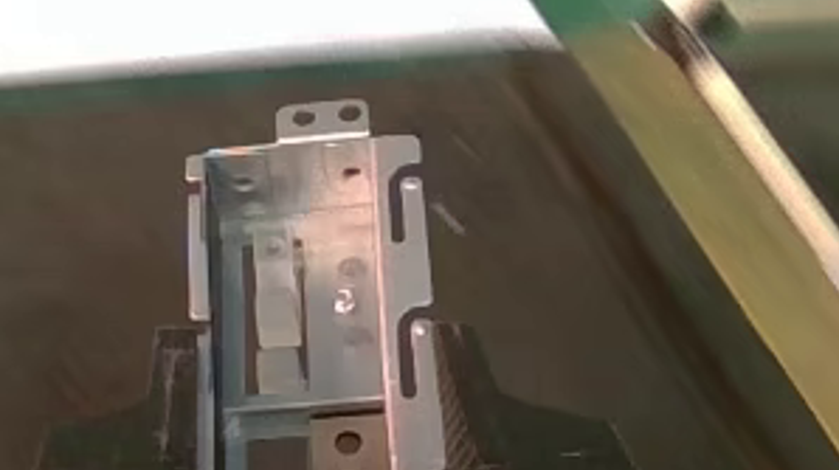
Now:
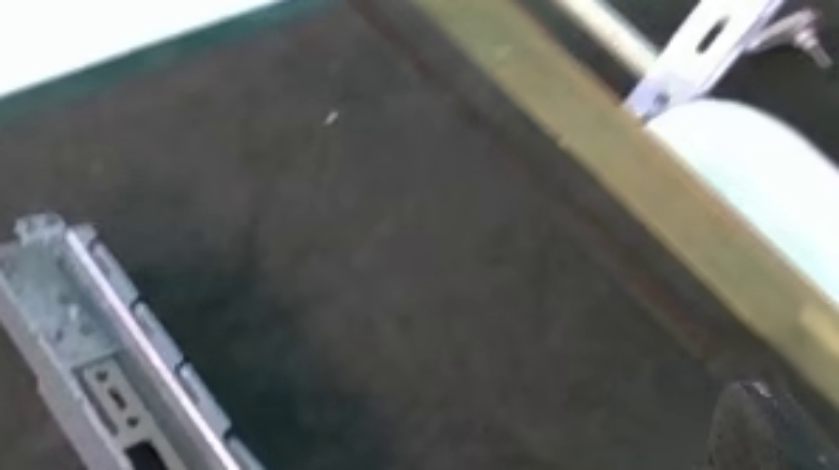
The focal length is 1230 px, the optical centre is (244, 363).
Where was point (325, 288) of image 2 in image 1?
hidden
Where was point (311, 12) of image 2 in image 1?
[457, 75]
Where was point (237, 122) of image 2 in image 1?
hidden
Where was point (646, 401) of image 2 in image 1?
out of view
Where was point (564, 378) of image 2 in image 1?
out of view
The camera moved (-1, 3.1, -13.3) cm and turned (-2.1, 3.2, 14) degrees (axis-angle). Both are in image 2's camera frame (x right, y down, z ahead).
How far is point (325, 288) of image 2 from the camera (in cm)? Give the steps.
Match in image 1: hidden, so can't triangulate
Depth ≈ 42.7 cm
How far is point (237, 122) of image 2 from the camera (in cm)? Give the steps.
Match in image 1: hidden, so can't triangulate
Depth ≈ 46.6 cm
